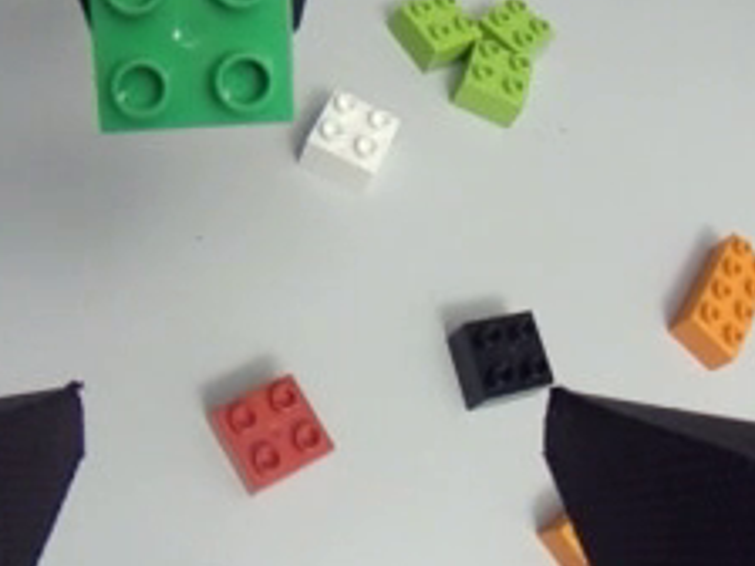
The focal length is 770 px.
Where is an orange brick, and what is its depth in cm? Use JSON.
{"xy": [722, 301], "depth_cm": 32.2}
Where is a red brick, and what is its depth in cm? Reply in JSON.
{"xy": [271, 426], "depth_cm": 25.4}
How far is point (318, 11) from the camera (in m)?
0.374
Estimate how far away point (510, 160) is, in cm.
35.5
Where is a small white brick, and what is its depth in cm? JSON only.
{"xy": [355, 136], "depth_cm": 31.8}
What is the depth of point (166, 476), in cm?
25.5
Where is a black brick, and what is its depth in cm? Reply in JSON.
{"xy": [497, 355], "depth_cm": 28.5}
